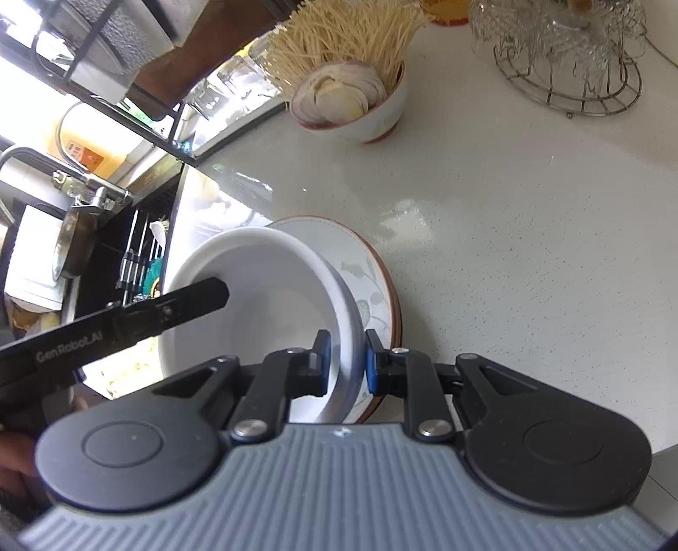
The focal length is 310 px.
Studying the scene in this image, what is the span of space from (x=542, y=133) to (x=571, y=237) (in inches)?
3.89

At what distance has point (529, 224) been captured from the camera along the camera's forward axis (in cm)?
20.8

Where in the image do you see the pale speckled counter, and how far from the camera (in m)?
(509, 233), 0.215 m

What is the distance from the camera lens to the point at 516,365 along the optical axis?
0.606 ft

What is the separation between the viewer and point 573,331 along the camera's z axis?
17.0cm

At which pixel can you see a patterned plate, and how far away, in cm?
[373,293], 21.5 cm

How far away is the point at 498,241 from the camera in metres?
0.217

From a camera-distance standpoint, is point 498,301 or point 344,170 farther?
point 344,170

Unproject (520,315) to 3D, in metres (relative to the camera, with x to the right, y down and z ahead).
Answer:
(0.125, 0.039, 0.194)

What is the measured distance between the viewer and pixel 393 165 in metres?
0.285

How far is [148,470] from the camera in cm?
3.8

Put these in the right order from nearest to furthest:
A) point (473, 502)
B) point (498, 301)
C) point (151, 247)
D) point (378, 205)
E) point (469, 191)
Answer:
point (473, 502) → point (498, 301) → point (469, 191) → point (378, 205) → point (151, 247)

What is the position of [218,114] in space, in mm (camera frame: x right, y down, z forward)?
(-214, -250, 467)

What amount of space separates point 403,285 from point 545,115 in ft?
0.675

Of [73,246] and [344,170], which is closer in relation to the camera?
[344,170]

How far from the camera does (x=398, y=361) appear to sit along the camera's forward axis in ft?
0.311

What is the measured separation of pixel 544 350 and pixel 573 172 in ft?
0.471

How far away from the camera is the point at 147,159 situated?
0.661m

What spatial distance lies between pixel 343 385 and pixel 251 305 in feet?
0.282
